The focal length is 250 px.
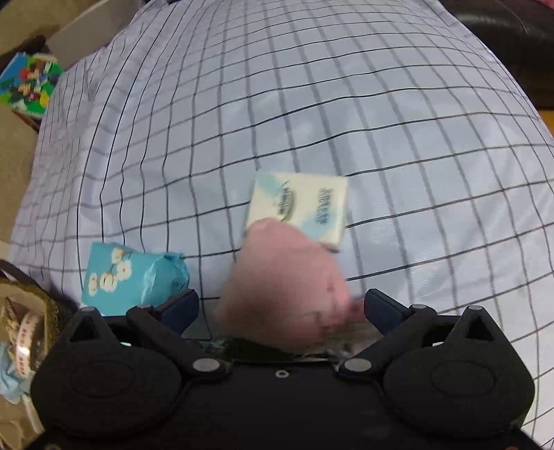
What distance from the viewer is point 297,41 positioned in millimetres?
271

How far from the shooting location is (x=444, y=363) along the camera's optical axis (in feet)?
0.16

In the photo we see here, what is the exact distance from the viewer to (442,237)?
6.52 inches

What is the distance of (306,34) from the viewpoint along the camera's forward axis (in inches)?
10.76

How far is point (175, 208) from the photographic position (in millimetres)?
242

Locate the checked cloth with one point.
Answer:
(381, 121)

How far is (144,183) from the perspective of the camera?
25.8 cm

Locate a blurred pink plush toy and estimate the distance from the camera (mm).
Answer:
(284,287), 147 mm

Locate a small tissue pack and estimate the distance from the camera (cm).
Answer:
(305, 204), 18.0 cm

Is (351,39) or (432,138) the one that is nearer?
(432,138)

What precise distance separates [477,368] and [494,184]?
185 millimetres

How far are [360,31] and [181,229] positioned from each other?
12.83 inches

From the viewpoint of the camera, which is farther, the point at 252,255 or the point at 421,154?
the point at 421,154

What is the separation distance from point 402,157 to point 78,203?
1.147 feet

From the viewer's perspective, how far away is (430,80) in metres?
0.20

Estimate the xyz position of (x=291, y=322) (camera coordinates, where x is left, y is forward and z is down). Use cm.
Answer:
(-0.4, 14.6, 5.6)

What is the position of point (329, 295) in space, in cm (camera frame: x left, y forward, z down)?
(-2.6, 14.5, 3.9)

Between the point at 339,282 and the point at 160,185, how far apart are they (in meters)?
0.21

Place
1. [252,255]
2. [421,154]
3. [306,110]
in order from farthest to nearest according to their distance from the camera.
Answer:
1. [306,110]
2. [421,154]
3. [252,255]

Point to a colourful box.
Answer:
[28, 83]

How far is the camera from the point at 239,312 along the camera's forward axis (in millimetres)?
155
